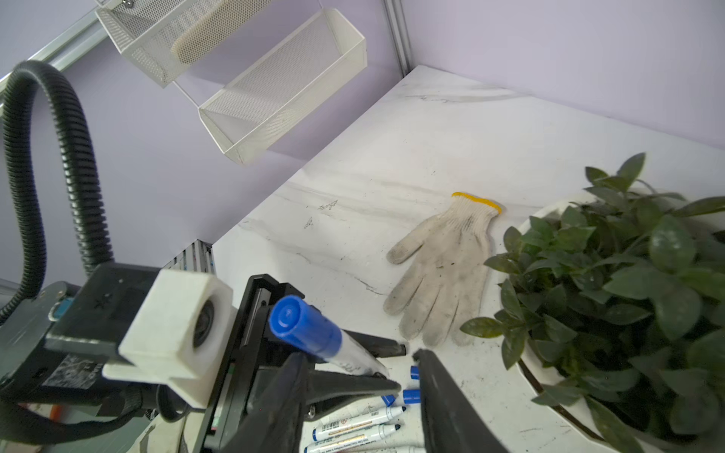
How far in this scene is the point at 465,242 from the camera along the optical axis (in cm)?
36.6

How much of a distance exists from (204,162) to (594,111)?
0.745 m

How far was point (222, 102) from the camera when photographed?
51.6 cm

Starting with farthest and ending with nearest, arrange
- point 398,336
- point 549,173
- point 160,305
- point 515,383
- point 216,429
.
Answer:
point 549,173 > point 398,336 > point 515,383 > point 216,429 > point 160,305

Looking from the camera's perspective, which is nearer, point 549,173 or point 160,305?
point 160,305

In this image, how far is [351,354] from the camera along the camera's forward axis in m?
0.118

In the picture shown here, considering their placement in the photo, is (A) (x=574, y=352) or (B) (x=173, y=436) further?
(B) (x=173, y=436)

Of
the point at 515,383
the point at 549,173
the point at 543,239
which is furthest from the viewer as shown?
the point at 549,173

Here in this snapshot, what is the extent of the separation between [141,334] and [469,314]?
0.327 meters

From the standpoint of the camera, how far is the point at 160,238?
62.5cm

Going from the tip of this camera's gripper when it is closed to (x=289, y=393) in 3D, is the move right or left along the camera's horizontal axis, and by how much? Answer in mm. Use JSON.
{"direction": "left", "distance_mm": 19}

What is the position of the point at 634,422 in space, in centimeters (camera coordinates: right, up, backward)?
(14.6, -10.1, -13.4)

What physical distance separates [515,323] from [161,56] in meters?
0.505

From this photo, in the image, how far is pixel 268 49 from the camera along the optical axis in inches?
20.67

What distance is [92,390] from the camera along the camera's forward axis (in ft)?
0.465

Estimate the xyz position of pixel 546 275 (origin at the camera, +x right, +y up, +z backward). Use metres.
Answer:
(0.129, -0.036, -0.174)

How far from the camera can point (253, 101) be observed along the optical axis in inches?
21.06

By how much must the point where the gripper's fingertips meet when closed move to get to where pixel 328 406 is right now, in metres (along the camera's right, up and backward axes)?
(-0.018, -0.062, -0.069)

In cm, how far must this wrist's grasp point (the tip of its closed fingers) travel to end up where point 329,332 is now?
1.4

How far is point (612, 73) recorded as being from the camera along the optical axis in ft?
1.137

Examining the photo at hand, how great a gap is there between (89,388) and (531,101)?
62.9cm

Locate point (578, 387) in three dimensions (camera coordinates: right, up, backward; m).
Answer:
(0.120, -0.086, -0.139)

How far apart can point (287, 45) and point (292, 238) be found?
372 mm

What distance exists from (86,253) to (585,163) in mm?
516

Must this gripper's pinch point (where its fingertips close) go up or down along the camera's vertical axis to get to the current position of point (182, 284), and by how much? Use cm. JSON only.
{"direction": "up", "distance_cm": 2.7}

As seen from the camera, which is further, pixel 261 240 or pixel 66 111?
pixel 261 240

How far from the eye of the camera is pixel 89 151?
0.362 ft
